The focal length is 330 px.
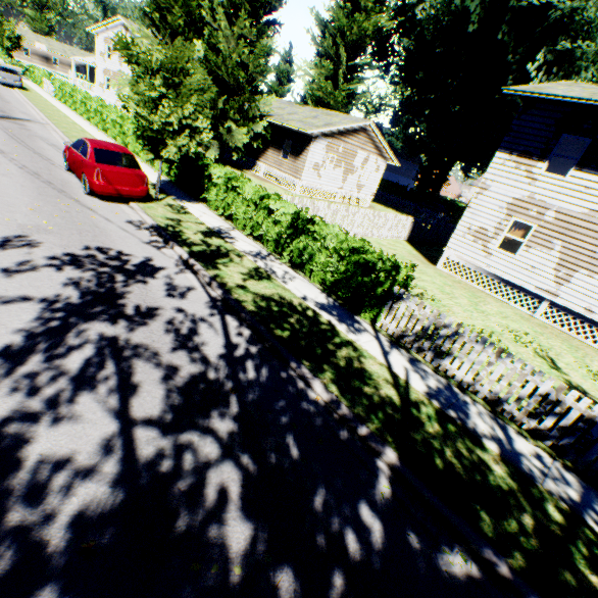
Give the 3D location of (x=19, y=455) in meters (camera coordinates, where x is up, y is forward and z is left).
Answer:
(-1.69, 3.40, 3.00)

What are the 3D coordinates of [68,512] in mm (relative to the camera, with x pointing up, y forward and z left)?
(-2095, 3090, 2255)

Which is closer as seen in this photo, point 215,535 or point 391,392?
point 215,535

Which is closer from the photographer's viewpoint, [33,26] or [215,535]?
[215,535]

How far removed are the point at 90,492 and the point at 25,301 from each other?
3.94 m

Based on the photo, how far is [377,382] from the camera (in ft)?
21.4

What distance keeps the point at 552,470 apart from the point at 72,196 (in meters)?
14.5

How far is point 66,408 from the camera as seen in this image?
159 inches

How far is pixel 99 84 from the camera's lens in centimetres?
4511

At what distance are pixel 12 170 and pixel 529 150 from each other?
20.3 m

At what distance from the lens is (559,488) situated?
544 centimetres

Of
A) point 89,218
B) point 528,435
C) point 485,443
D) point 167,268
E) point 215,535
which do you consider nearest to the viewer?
point 215,535

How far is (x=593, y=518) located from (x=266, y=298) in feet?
23.4

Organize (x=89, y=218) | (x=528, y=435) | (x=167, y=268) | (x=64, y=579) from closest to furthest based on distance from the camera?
(x=64, y=579) → (x=528, y=435) → (x=167, y=268) → (x=89, y=218)

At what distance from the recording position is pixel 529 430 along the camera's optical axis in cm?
687

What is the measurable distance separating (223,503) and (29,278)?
571cm

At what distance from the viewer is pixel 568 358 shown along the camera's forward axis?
11.6 meters

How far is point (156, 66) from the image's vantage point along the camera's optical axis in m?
10.5

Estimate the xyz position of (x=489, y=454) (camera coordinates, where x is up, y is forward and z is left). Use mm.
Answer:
(-2689, 5632, -3280)

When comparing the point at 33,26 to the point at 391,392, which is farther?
the point at 33,26

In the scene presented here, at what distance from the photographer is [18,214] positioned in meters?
8.38

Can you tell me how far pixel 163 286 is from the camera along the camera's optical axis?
24.5ft

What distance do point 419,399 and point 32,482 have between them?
6.04 m
